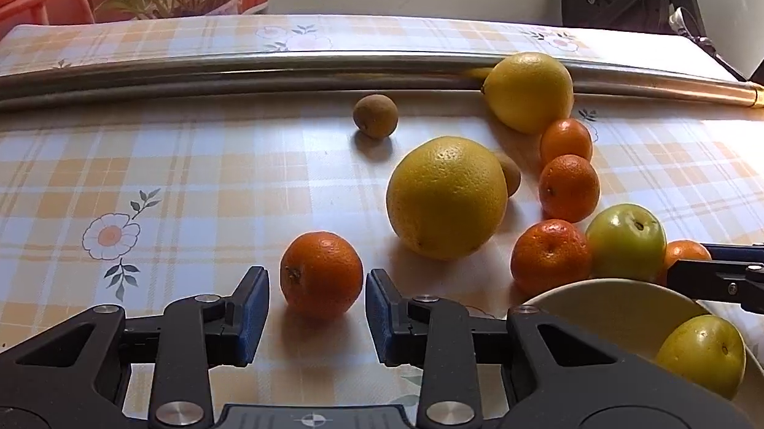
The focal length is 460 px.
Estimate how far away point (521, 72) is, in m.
0.271
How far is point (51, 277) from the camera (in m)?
0.195
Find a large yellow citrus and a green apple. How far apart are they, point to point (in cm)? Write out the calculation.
Large yellow citrus: at (447, 190), depth ≈ 18.7 cm
Green apple: at (628, 243), depth ≈ 17.7 cm
Offset across the image ≈ 9.5 cm
Depth offset = 18.7 - 17.7 = 1.0 cm
Total distance = √(offset across the image² + depth offset²) = √(9.5² + 1.0²) = 9.6 cm
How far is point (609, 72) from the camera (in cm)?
32.9
